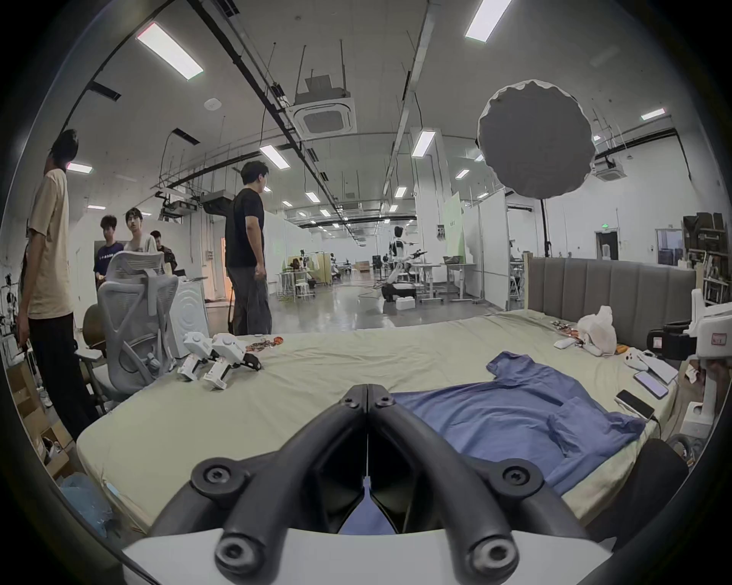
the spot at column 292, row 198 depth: 748.4 centimetres
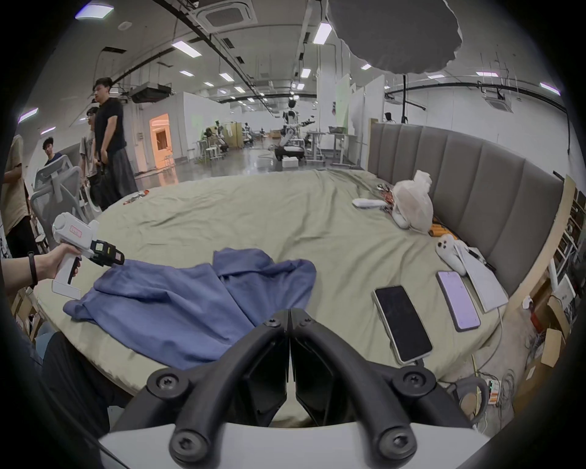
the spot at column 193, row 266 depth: 35.6 centimetres
